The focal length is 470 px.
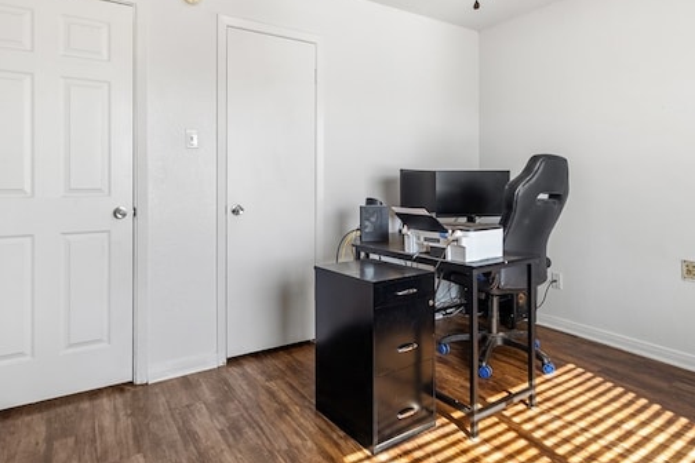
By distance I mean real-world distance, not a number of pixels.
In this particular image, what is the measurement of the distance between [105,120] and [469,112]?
2829 millimetres

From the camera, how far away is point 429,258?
6.85ft

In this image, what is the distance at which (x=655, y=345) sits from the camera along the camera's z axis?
9.56 feet

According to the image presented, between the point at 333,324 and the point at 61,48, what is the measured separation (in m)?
1.86

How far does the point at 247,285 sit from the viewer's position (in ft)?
9.56

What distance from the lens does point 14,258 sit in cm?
220

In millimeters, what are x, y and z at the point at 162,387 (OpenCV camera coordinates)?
(-992, 838, 2462)

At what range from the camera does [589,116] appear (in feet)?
10.7

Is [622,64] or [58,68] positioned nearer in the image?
[58,68]

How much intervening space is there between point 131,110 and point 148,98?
0.35 ft

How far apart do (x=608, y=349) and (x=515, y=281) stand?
1.03 metres

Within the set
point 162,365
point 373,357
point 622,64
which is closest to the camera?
point 373,357

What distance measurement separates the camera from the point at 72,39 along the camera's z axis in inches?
91.4

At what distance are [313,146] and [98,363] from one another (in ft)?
5.94

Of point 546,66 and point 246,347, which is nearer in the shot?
point 246,347

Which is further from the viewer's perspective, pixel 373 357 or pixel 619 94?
pixel 619 94

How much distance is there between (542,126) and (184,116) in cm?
254

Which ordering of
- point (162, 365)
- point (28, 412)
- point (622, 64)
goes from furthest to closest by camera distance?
1. point (622, 64)
2. point (162, 365)
3. point (28, 412)

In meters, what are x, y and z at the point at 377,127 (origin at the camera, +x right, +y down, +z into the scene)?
(0.22, -0.76, 3.48)

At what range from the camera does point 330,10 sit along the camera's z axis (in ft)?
10.5

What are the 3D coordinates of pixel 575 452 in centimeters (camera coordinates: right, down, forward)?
(91, 88, 184)

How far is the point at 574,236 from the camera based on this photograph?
3.38 meters

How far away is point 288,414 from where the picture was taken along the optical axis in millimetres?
2153
